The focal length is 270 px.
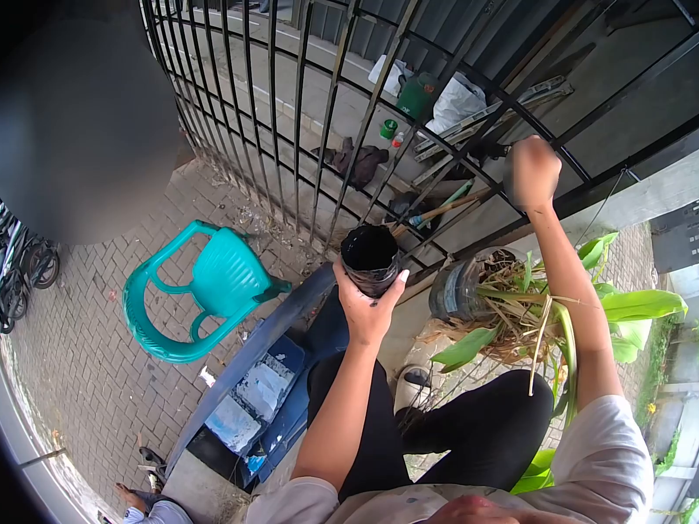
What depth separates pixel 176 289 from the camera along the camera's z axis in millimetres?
1220

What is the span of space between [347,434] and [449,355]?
21.8 cm

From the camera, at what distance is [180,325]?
157.7 centimetres

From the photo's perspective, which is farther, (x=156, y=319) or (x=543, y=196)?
(x=156, y=319)

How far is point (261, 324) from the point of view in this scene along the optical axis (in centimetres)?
160.1

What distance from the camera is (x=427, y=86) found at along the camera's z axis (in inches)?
58.93

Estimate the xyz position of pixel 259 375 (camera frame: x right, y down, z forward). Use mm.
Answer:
(-567, 691, 1487)

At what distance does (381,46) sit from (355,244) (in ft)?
6.75

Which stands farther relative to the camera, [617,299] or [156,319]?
[156,319]

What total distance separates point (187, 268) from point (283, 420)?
118.0cm

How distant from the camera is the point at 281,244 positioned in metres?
1.78

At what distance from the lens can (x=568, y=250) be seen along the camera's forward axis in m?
0.31

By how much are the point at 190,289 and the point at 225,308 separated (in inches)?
9.49

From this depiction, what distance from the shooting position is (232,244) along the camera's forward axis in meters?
1.36

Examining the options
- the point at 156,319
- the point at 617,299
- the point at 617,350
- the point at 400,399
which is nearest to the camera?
the point at 617,299

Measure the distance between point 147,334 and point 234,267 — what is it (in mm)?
593

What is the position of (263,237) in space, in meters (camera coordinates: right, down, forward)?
(-0.596, -0.167, 1.784)

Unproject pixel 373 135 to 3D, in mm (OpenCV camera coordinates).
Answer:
(147, -875, 1715)

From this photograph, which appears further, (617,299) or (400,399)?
(400,399)

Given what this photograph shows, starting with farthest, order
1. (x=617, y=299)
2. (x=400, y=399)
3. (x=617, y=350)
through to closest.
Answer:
(x=400, y=399), (x=617, y=350), (x=617, y=299)

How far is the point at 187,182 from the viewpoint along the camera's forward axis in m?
1.71

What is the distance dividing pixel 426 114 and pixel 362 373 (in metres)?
1.78

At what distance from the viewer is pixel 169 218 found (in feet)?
5.54
